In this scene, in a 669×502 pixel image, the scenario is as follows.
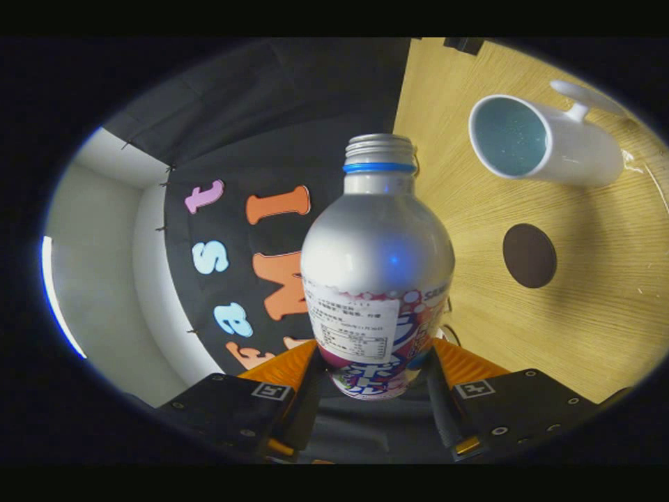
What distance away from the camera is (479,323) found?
0.294 m

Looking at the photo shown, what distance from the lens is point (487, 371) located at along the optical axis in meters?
0.074

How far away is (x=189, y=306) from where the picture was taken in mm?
897

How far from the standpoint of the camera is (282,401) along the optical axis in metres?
0.068

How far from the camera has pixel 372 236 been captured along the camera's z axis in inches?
3.01

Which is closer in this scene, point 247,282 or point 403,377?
point 403,377

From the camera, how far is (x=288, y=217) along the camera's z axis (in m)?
0.827

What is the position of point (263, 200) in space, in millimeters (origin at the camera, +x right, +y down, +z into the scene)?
(-273, -219, 824)

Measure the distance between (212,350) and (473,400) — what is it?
1.201m

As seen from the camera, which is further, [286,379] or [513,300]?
[513,300]

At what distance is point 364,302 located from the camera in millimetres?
78

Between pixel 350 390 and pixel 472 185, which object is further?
pixel 472 185

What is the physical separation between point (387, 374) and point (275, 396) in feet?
0.193

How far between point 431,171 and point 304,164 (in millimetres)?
555

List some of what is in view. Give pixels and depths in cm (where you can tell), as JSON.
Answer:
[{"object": "white sticker", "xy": [354, 326], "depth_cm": 8.5}, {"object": "white mug", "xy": [542, 143]}, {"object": "uncapped aluminium bottle", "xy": [376, 265], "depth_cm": 7.4}, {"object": "coloured printed band", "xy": [418, 328]}]

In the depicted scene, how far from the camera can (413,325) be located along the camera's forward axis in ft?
0.272

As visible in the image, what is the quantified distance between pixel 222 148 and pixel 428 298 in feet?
3.356

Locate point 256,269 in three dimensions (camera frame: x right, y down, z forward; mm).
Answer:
(-308, 79, 855)
